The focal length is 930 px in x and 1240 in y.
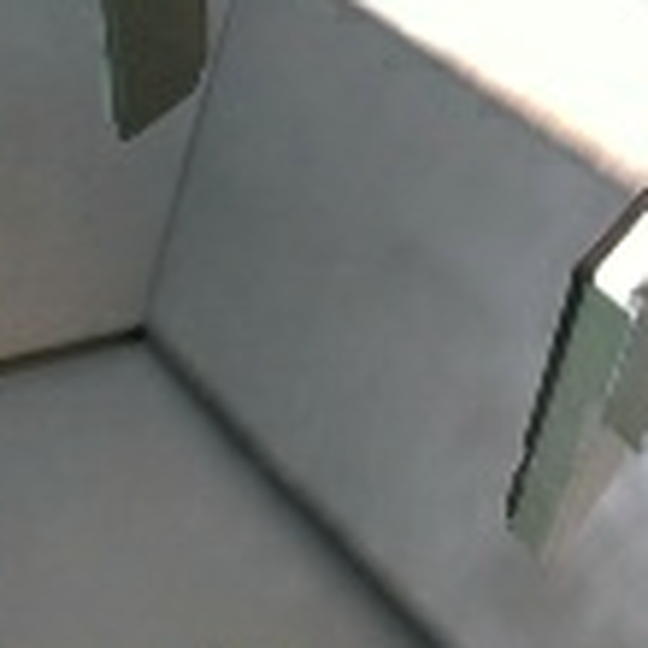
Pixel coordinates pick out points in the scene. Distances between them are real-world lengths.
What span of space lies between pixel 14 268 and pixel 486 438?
9.65 inches

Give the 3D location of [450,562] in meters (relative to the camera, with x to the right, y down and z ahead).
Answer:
(0.059, 0.083, 0.426)

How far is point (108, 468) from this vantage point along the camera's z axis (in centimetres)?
43.8

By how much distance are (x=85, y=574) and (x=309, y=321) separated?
169 mm

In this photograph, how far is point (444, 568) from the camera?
42.5 cm

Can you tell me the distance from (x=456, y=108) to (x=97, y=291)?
0.214 m

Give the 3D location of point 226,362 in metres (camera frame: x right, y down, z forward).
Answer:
(-0.053, 0.016, 0.500)

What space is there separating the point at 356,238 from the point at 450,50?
15.7 centimetres

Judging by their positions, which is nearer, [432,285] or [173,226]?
[432,285]

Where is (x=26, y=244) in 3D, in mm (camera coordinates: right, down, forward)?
(-154, -31, 475)

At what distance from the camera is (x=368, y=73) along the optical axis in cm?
55.9

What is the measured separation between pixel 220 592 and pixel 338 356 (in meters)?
0.124

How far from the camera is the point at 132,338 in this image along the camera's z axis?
52.8 centimetres

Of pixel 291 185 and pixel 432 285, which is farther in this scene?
pixel 291 185

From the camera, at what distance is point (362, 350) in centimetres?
48.3

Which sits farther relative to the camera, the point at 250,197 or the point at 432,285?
the point at 250,197

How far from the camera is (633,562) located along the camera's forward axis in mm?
408

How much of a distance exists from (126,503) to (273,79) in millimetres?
238

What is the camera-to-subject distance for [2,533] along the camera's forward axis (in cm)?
38.2

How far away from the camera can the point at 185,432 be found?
480 mm

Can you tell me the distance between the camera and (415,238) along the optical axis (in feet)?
1.653
